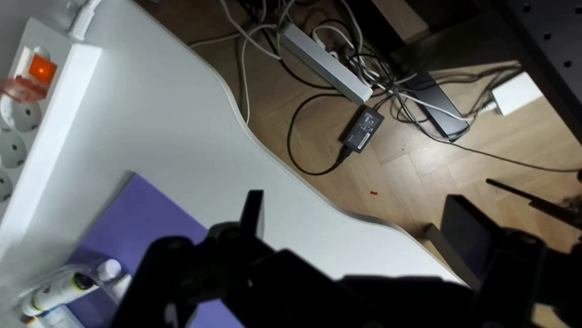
point 404,190 distance from viewpoint	43.3 inches
point 137,114 depth from viewpoint	13.7 inches
point 137,114 distance from point 85,189	4.2 inches
